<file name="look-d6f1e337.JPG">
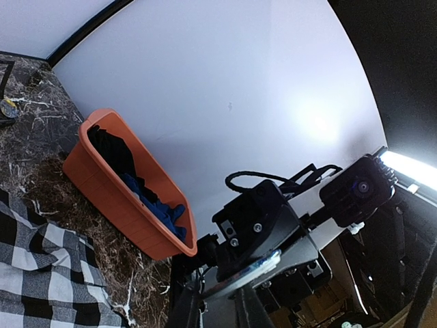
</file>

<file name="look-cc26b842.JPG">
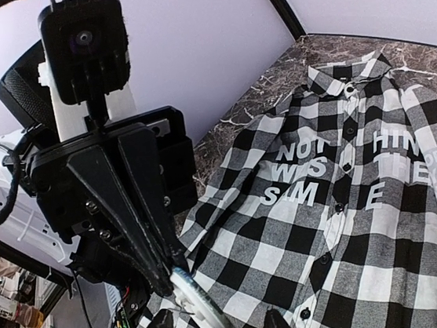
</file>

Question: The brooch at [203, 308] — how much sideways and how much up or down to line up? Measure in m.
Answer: 0.005 metres to the left, 0.016 metres up

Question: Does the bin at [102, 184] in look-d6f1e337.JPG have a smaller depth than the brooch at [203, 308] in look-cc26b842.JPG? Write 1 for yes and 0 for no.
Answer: 0

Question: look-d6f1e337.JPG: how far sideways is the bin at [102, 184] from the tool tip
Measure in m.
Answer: 0.213 metres to the left

